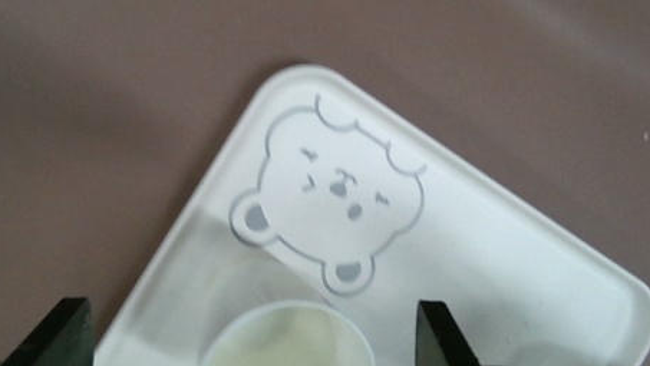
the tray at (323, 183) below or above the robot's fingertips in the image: above
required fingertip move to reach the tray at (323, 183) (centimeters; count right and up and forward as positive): 2.9, 1.5, 14.6
